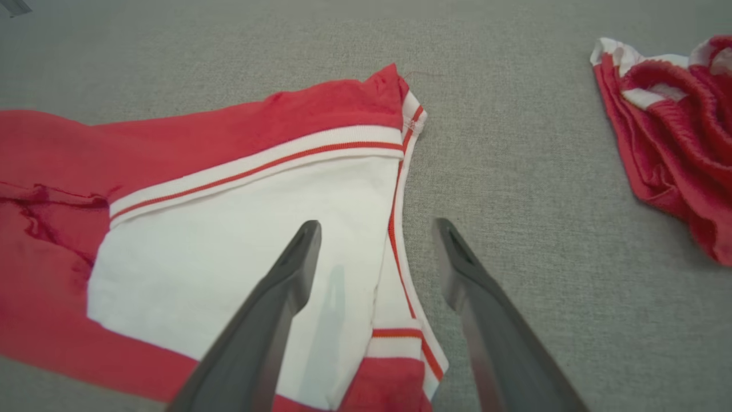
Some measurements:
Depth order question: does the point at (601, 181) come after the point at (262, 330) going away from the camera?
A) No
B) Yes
B
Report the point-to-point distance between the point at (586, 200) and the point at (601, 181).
1.7 centimetres
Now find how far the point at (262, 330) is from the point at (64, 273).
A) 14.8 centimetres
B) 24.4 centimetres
A
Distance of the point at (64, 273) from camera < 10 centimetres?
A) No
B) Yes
A
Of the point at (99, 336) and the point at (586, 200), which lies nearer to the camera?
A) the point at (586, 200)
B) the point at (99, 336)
B
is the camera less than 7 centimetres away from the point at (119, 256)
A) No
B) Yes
A
